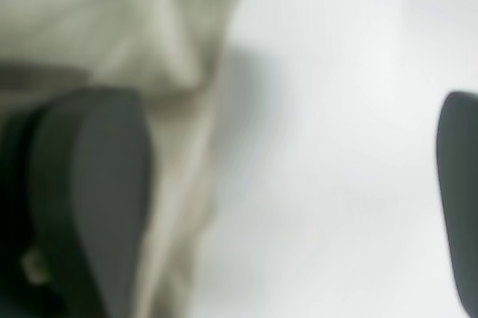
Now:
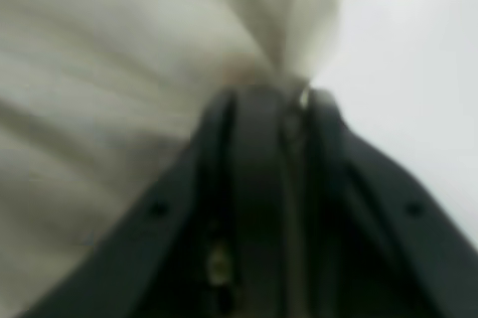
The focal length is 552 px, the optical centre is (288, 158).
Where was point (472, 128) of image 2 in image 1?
out of view
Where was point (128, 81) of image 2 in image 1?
out of view
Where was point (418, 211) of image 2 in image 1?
on the gripper
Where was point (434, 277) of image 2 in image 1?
on the gripper
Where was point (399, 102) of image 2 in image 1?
out of view
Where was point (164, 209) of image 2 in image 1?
on the gripper
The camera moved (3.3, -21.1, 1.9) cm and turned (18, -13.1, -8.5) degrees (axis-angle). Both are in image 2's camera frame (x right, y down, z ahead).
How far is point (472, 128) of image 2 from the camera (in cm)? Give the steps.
Match in image 1: out of view, so can't triangulate
Estimated depth ≈ 15.7 cm
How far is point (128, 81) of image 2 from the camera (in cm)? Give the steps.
Match in image 1: out of view, so can't triangulate
Estimated depth ≈ 12.7 cm
